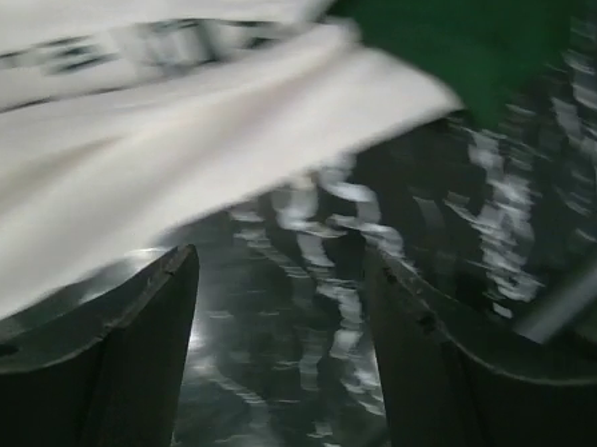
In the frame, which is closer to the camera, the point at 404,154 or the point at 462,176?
the point at 404,154

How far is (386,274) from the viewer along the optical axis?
12.8 centimetres

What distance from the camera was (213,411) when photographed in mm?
336

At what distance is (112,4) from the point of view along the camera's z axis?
268 millimetres

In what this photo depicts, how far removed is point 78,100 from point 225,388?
0.197 meters

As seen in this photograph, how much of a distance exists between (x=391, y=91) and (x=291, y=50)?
0.073 m

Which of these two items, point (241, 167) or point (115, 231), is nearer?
point (115, 231)

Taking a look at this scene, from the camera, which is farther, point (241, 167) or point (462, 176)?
point (462, 176)

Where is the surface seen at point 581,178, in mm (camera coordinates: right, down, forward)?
(264, -43, 488)

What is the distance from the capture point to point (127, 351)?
89mm

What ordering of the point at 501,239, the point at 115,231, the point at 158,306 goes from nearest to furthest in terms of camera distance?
the point at 158,306 → the point at 115,231 → the point at 501,239

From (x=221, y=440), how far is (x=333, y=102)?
229 millimetres

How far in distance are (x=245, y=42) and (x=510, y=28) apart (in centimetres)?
23.0

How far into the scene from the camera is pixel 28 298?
10.54 inches

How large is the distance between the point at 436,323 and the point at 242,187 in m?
0.234

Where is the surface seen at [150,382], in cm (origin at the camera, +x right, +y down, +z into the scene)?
(-2.9, 3.1, 10.3)

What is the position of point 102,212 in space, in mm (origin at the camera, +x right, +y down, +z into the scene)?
(-105, -6, 275)

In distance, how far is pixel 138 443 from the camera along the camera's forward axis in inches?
3.80

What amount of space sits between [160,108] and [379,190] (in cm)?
16.8

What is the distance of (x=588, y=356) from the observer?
0.480m

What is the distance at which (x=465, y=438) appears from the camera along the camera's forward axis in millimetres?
72

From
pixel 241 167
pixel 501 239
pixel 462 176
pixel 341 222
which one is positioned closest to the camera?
pixel 241 167

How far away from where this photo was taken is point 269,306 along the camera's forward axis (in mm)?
344
